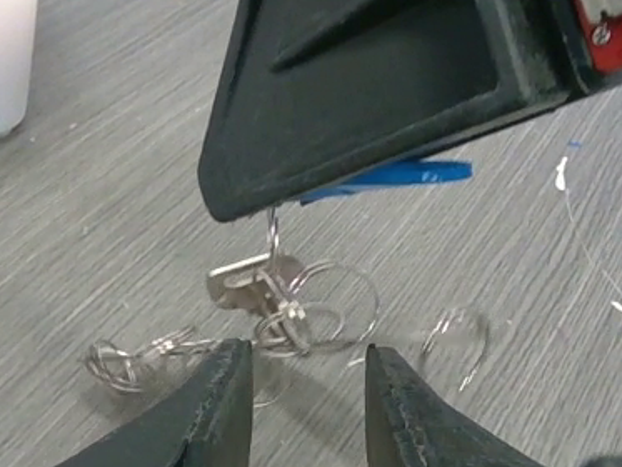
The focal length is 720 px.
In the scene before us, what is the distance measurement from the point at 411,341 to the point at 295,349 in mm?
49

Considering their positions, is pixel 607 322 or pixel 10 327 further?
pixel 607 322

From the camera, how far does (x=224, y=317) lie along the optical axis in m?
0.297

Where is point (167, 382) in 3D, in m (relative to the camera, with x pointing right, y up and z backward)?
(-0.055, -0.057, -0.274)

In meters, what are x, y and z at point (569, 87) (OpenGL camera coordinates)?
(0.037, 0.021, -0.102)

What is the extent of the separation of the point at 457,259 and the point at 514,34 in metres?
0.246

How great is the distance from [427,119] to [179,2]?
0.390 m

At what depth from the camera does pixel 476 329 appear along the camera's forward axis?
0.996 feet

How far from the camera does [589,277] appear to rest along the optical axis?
33.1cm

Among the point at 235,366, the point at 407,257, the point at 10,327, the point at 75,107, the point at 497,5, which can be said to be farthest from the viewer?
the point at 75,107

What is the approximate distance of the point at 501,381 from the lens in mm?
287

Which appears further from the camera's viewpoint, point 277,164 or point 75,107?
point 75,107

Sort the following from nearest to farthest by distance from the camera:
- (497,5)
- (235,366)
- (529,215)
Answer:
(497,5), (235,366), (529,215)

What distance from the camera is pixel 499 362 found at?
29.3cm

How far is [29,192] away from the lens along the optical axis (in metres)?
0.338

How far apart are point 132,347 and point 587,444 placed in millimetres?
180

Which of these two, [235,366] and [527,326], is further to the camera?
[527,326]

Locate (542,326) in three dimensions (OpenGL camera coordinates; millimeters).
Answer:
(100, -40, -309)

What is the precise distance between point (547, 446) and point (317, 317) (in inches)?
4.04

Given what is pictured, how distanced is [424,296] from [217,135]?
189 millimetres

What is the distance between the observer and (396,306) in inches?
12.19

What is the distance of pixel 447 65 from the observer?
11.1cm

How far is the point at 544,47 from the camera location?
0.098 metres
